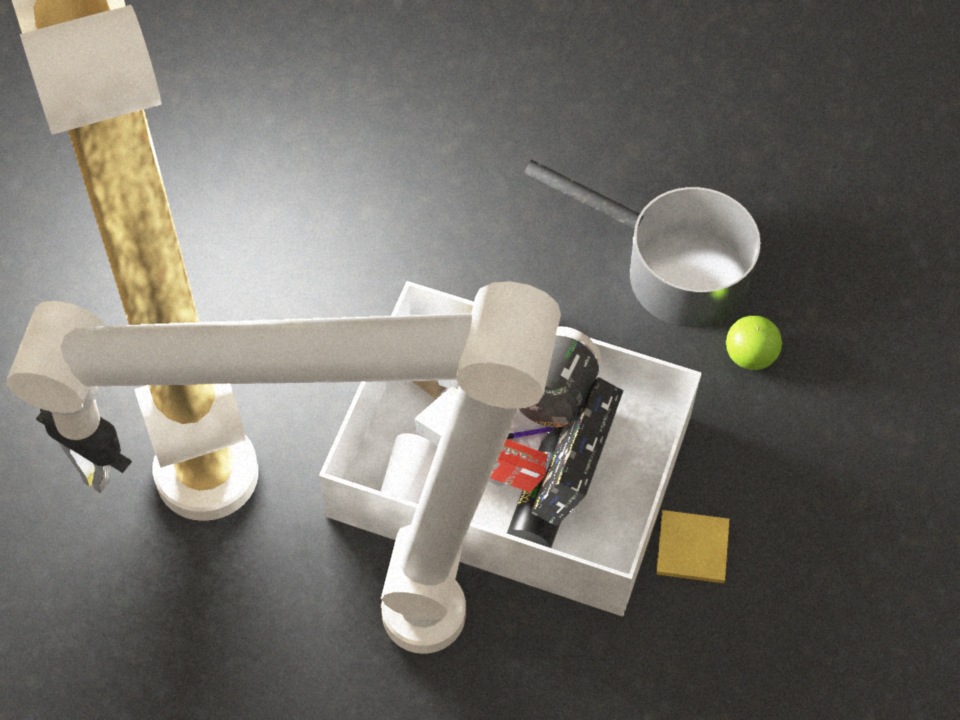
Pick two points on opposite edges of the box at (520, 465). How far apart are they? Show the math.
Real size ~ 5.4 cm
Edges: (513, 486), (528, 447)
Size in the image = sqrt((528 - 513)**2 + (486 - 447)**2) = 42 px
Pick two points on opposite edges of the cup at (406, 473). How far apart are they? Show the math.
Real size ~ 8.5 cm
Edges: (398, 497), (419, 436)
Size in the image = sqrt((419 - 398)**2 + (497 - 436)**2) = 65 px
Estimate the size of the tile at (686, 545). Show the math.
Real size ~ 8.6 cm
Edges: (659, 542), (726, 550)
Size in the image = sqrt((726 - 659)**2 + (550 - 542)**2) = 67 px
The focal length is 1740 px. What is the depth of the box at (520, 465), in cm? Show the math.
Distance from the camera = focal length * real size / size in the image = 1740 * 5.4 / 42 = 223.7 cm
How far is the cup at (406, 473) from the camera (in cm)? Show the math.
Distance from the camera = focal length * real size / size in the image = 1740 * 8.5 / 65 = 227.5 cm
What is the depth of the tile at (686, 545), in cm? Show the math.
Distance from the camera = focal length * real size / size in the image = 1740 * 8.6 / 67 = 223.3 cm
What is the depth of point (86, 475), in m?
1.999
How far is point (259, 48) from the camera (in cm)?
262.2
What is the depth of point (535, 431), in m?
2.289
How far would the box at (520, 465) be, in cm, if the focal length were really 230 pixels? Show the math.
Distance from the camera = focal length * real size / size in the image = 230 * 5.4 / 42 = 29.6 cm
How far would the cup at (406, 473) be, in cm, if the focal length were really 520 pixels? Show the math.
Distance from the camera = focal length * real size / size in the image = 520 * 8.5 / 65 = 68.0 cm
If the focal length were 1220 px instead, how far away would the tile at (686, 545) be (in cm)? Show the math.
Distance from the camera = focal length * real size / size in the image = 1220 * 8.6 / 67 = 156.6 cm
